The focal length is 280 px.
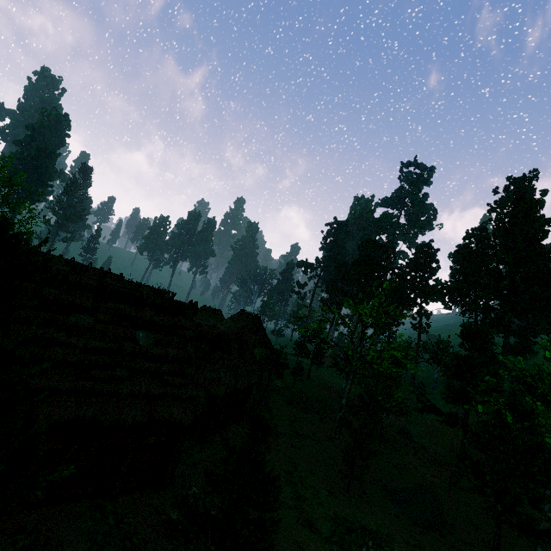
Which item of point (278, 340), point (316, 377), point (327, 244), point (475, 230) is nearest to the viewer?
point (316, 377)

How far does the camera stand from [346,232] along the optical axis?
7350cm

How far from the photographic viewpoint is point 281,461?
1842cm

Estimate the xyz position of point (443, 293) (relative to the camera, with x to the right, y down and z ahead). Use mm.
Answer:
(30910, 3241, 50594)

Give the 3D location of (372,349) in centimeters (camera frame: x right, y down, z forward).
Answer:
(866, 666, 2464)

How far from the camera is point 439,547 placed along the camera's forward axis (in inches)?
576

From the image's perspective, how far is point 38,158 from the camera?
7325 centimetres

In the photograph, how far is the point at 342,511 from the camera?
15.1 m

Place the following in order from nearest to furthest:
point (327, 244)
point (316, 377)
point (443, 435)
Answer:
point (443, 435)
point (316, 377)
point (327, 244)

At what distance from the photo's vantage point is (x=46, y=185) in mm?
73938

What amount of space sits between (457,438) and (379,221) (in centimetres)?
5349

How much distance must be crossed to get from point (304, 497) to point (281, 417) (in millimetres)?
11011

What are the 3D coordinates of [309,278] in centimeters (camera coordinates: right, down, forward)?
(985, 87, 7981)

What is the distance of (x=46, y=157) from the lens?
73.9m

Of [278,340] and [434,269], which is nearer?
[434,269]

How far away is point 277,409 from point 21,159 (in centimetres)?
9101

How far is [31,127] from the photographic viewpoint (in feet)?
255

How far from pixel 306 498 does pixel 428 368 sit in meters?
64.8

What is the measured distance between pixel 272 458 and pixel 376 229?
213 feet

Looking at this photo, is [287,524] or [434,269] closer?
[287,524]

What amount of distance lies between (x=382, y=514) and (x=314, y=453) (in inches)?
247

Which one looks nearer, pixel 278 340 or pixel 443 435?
pixel 443 435

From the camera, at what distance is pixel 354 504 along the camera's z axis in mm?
15992
